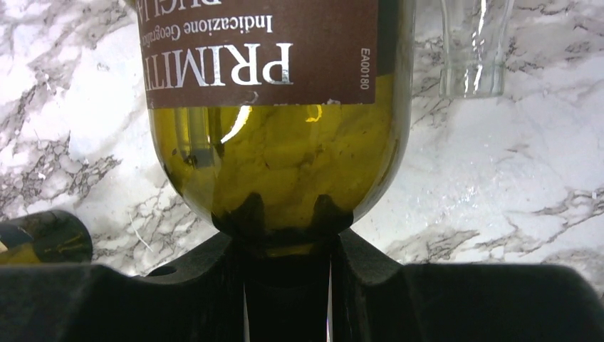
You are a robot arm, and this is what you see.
which is deeper the spot at pixel <280, 196> or the spot at pixel <569, 253>
Use a full sentence. Seen from the camera, of the spot at pixel <280, 196> and the spot at pixel <569, 253> the further one is the spot at pixel <569, 253>.
the depth at the spot at pixel <526, 108>? Measure in m. Use a full sentence. The z-distance from the camera to the spot at pixel <526, 108> is 0.213 m.
does the spot at pixel <335, 30> exceed 0.16 m in distance from the camera
True or false? False
Find the depth of the spot at pixel <461, 23>. Measure in m. Use a full sentence. The distance between the lens and the spot at pixel <461, 23> is 0.212 m.
Can you see whether the spot at pixel <240, 208> or the spot at pixel <81, 258> is farther from the camera? Use a full sentence. As for the spot at pixel <240, 208> and the spot at pixel <81, 258>, the farther away is the spot at pixel <81, 258>.
Give me the direct distance from the spot at pixel <526, 108> to the spot at pixel <335, 30>. Measure in m. Use a full sentence. A string stretched from the spot at pixel <526, 108> to the spot at pixel <335, 30> would measure 0.204 m.
